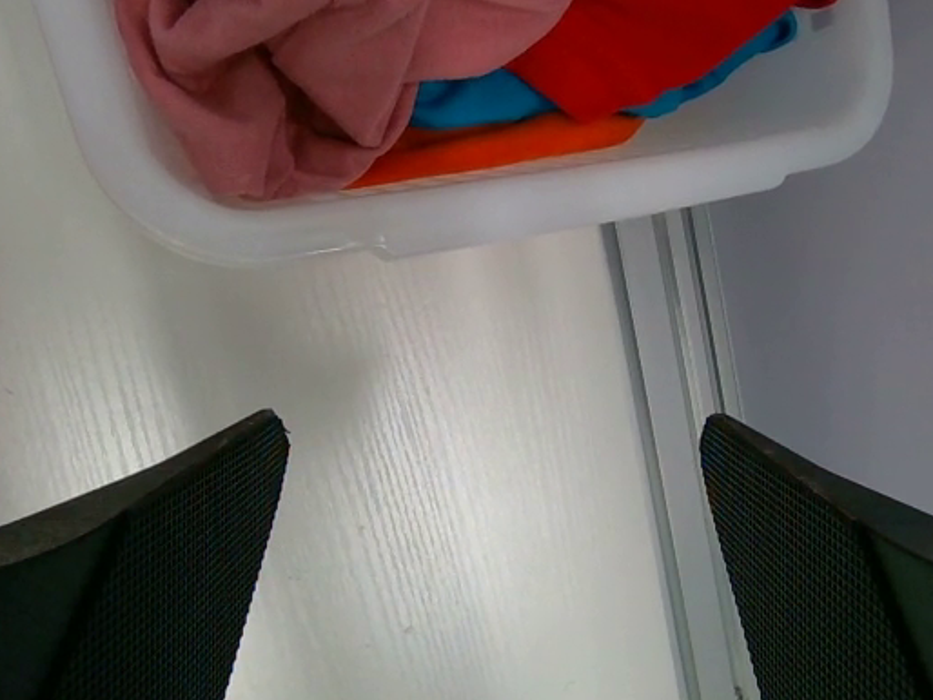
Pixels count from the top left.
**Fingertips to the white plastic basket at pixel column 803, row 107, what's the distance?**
About 19 centimeters.

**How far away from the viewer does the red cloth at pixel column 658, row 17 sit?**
About 22 centimeters.

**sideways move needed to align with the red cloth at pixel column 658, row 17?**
5 centimeters to the right.

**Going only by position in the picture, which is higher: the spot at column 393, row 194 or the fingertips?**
The spot at column 393, row 194.

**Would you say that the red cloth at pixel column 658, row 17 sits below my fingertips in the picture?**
No.

